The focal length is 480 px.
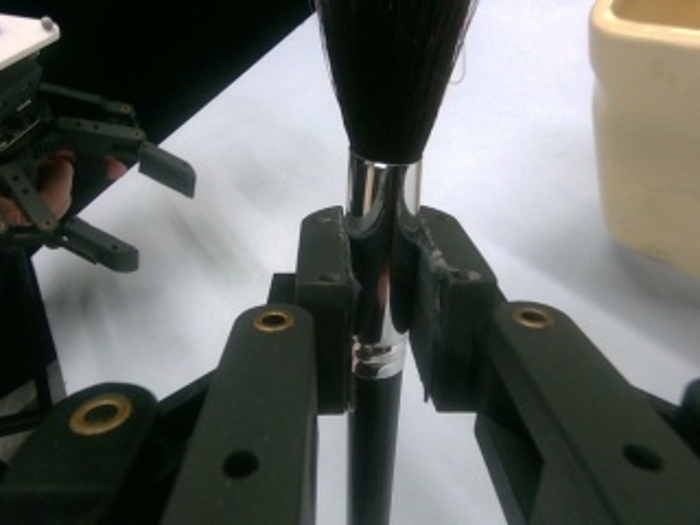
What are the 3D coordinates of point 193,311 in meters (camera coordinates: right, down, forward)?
(-0.107, 0.033, 0.321)

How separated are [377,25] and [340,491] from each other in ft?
0.633

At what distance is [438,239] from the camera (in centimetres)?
9.1

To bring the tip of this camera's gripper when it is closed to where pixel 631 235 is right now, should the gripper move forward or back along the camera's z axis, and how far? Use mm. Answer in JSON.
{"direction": "forward", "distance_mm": 86}

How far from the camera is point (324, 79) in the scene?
423mm

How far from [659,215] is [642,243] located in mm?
26

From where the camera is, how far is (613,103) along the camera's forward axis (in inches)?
6.05

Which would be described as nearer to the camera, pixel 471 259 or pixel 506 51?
pixel 471 259

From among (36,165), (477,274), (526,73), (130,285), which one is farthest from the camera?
(130,285)

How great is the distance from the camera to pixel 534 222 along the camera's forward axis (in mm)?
246

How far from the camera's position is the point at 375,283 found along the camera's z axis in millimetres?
94

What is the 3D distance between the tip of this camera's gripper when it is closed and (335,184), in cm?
22.9

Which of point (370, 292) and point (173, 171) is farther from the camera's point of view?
point (173, 171)

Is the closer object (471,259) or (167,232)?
(471,259)

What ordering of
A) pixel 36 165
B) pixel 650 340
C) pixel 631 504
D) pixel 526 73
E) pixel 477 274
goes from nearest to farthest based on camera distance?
pixel 631 504 → pixel 477 274 → pixel 650 340 → pixel 36 165 → pixel 526 73

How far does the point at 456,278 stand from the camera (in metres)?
0.078

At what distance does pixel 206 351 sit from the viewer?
29.4 centimetres

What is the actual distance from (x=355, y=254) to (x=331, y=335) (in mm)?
21

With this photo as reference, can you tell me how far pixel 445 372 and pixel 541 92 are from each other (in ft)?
0.886

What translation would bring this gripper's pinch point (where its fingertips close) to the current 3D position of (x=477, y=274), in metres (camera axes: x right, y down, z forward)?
(0.015, -0.004, -0.033)

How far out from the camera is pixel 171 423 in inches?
2.59

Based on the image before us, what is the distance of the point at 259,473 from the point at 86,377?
0.341 m

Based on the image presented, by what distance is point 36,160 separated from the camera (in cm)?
28.0

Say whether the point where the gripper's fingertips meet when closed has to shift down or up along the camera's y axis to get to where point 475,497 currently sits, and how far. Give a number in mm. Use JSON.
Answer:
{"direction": "down", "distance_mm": 84}

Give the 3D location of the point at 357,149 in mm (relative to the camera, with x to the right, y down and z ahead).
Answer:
(1, -20, 86)

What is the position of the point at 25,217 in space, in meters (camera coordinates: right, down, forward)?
(-0.179, -0.025, 0.256)

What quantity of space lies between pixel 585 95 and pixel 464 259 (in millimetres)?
251
